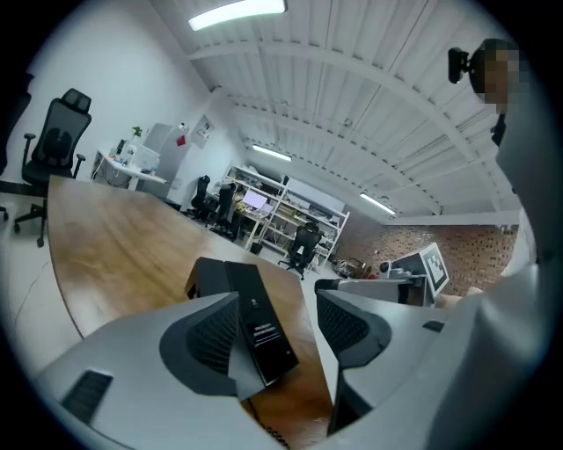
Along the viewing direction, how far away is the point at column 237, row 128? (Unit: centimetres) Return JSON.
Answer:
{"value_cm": 312.6}
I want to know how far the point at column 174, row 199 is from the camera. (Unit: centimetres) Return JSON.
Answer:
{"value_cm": 226.9}
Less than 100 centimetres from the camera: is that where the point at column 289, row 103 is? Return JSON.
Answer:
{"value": false}
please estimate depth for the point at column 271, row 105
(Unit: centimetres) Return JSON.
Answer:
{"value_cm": 206.1}
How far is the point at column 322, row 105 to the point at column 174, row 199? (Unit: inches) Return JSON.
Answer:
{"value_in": 126.2}
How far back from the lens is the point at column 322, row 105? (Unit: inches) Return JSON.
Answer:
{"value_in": 64.6}
